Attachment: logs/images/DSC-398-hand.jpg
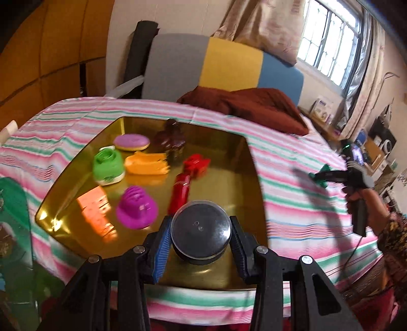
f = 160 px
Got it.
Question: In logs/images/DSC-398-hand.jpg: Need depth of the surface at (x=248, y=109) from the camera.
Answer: 49 centimetres

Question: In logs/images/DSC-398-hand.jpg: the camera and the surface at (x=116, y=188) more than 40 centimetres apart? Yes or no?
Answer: no

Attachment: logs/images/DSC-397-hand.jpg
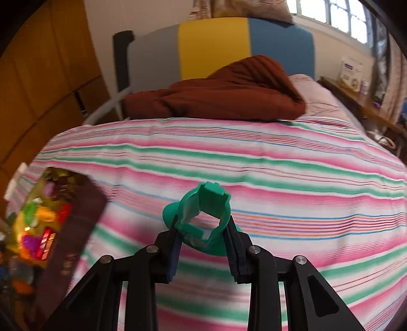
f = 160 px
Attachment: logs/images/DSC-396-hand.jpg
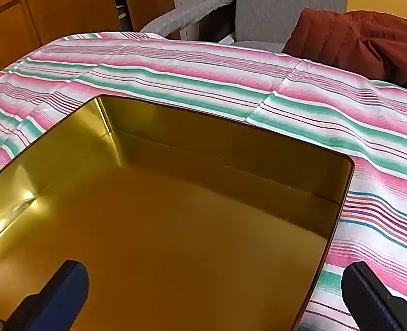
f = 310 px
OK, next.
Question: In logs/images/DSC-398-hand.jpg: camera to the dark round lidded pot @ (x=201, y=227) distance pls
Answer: 10 centimetres

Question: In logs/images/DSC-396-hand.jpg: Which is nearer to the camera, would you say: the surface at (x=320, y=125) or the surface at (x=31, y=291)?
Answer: the surface at (x=31, y=291)

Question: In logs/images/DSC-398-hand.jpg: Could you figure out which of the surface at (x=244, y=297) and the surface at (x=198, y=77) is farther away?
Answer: the surface at (x=198, y=77)

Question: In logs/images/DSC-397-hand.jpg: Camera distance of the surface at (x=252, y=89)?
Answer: 30 centimetres

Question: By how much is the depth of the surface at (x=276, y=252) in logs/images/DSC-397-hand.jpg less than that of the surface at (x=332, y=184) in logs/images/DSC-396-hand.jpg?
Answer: 5 centimetres

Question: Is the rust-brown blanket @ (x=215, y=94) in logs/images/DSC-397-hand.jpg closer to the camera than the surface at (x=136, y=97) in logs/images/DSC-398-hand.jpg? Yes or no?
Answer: yes

